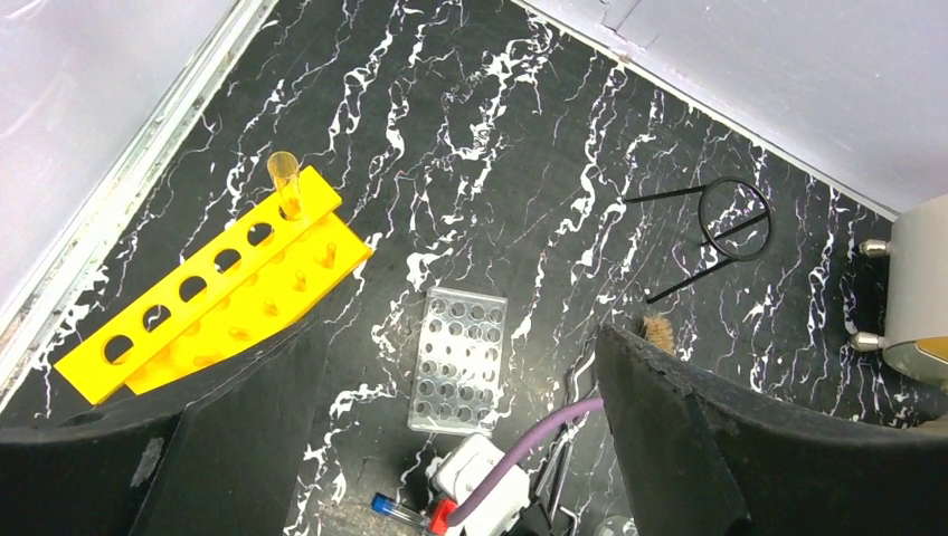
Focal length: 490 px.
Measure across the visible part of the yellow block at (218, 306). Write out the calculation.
Actual size ≈ 23.9 cm
Opposite edges: (93, 403), (335, 217)
Size in the image = √((335 − 93)² + (403 − 217)²) = 305 px
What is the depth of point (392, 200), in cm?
49.8
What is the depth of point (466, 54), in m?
0.549
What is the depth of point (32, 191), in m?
0.401
